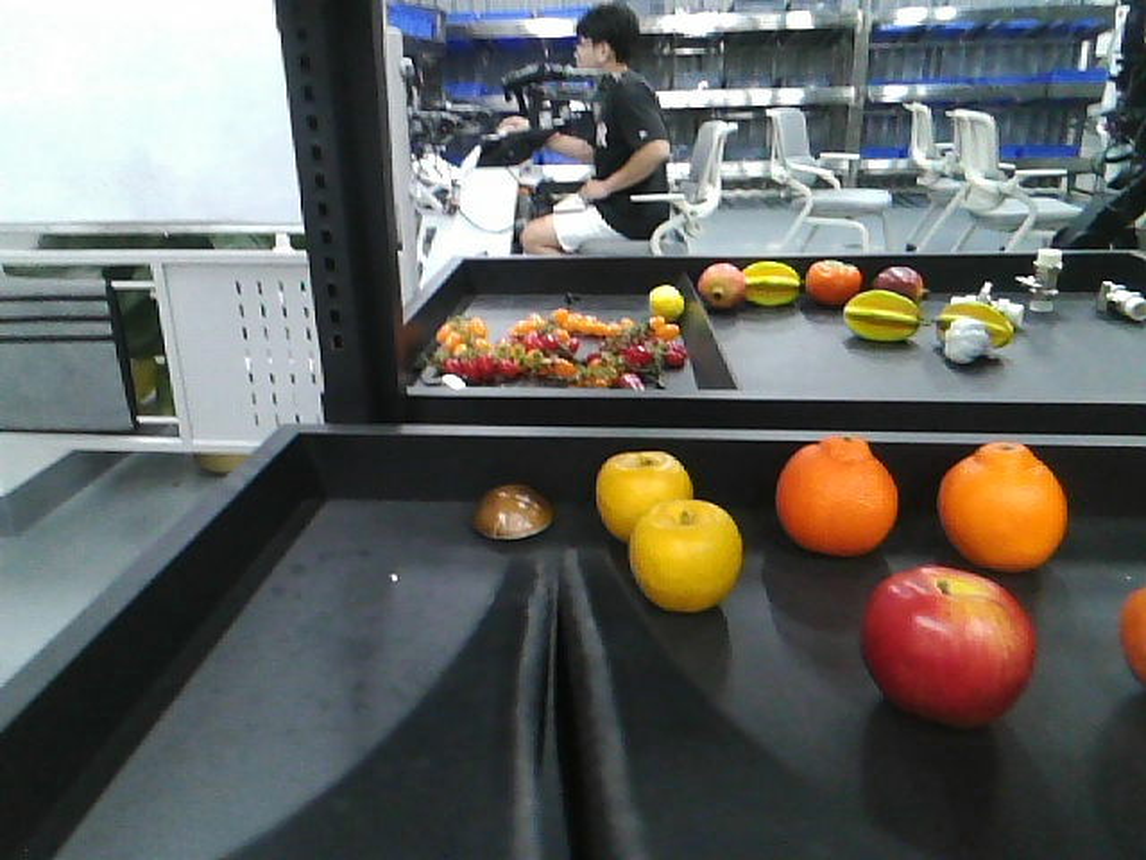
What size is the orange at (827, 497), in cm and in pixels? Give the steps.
True size ≈ 9.5 cm
Endpoints: (776, 497), (897, 497)
Size in the image = 897 − 776 = 121 px
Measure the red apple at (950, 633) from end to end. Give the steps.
True size ≈ 9.0 cm
Endpoints: (923, 717), (971, 574)
Size in the image = √((971 − 923)² + (717 − 574)²) = 151 px
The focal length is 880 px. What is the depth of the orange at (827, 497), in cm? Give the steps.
Distance = focal length × true size / size in the image = 880 × 9.5 / 121 = 69.1 cm
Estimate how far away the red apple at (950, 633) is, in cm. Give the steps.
Distance = focal length × true size / size in the image = 880 × 9.0 / 151 = 52.5 cm
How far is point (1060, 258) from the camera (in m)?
1.468
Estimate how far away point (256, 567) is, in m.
0.732
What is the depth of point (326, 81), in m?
0.775
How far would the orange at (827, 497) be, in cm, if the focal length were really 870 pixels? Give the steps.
Distance = focal length × true size / size in the image = 870 × 9.5 / 121 = 68.3 cm
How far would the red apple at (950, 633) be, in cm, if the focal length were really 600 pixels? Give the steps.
Distance = focal length × true size / size in the image = 600 × 9.0 / 151 = 35.8 cm
